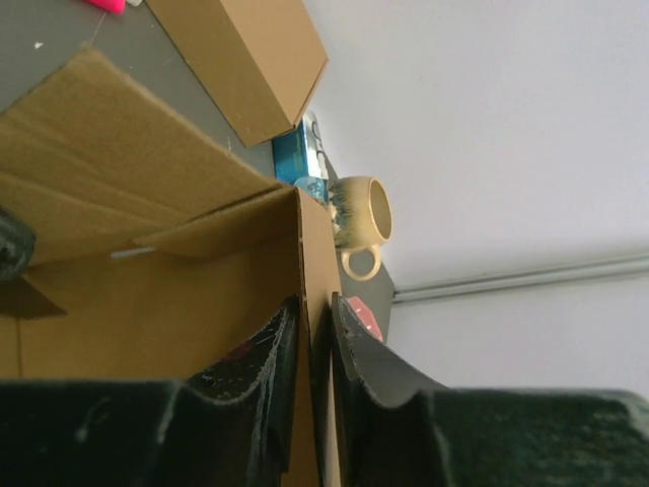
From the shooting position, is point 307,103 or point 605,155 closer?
point 307,103

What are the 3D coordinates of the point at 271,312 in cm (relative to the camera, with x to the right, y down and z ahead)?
(-2.3, 2.9, 17.5)

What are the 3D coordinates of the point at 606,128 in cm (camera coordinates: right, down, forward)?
(38.1, -16.0, 52.9)

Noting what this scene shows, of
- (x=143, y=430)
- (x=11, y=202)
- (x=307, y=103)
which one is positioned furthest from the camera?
(x=307, y=103)

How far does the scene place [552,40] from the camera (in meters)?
0.474

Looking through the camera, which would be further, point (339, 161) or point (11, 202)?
point (339, 161)

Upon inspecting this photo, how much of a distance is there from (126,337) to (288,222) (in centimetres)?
10.4

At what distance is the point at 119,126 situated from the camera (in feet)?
0.283

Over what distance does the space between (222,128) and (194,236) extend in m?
0.276

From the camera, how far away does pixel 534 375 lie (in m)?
0.597

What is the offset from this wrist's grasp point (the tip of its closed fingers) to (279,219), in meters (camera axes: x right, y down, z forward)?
(-0.014, -0.031, 0.011)

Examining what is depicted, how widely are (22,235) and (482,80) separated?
22.01 inches

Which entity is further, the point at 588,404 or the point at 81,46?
the point at 81,46

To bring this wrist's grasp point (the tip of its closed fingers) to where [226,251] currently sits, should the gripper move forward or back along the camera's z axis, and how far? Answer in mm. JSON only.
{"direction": "forward", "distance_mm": 32}

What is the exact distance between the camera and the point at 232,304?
0.594 feet

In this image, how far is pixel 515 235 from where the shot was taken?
685mm

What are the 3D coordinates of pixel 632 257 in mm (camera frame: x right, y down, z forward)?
(512, 17, 653)

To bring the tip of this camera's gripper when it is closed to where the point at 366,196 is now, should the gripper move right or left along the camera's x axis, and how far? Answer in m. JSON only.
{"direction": "right", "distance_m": 0.055}

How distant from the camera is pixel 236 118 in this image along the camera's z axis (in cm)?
40.6

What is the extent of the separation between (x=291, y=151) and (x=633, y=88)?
0.433m

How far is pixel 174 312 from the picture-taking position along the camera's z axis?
18.9cm

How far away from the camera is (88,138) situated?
0.286 ft

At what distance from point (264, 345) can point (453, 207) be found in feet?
2.070

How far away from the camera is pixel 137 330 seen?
0.194 meters

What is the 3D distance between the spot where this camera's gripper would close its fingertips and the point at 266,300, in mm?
35

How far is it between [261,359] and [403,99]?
548 mm

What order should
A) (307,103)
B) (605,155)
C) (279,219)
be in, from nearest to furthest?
(279,219)
(307,103)
(605,155)
